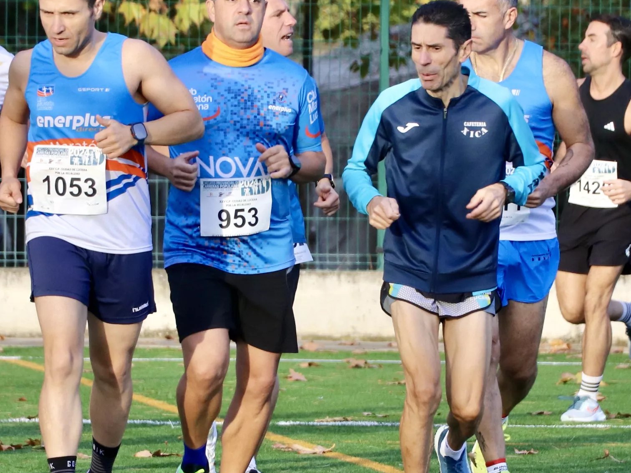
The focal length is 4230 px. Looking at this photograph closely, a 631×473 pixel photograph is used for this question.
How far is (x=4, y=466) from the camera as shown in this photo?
1892cm

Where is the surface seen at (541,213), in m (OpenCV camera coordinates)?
(0.93, -0.09, 17.40)

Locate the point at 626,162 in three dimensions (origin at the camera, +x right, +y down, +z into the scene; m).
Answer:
(1.73, -0.41, 23.56)

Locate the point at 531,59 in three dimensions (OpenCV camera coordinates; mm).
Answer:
(865, -709, 16968)

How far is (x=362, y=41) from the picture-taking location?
34.9 metres

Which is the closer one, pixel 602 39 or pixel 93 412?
pixel 93 412

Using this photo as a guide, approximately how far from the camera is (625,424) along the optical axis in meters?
23.2

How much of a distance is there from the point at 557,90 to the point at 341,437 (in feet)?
17.3

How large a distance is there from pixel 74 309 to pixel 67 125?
640mm

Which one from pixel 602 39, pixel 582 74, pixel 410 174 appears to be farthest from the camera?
pixel 582 74

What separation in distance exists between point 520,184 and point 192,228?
124 centimetres

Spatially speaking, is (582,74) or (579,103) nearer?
(579,103)

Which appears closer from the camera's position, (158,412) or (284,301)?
(284,301)

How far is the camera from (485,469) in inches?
680

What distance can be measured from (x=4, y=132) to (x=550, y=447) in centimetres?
646

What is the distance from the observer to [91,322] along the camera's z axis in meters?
15.1

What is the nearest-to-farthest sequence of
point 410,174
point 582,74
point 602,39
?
point 410,174, point 602,39, point 582,74

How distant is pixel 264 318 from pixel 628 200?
7.65 m

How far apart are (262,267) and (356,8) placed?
19857 millimetres

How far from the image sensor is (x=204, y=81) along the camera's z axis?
15.4 metres

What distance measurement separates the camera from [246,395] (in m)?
15.5

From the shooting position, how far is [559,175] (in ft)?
52.6

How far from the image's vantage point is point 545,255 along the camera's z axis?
17302mm
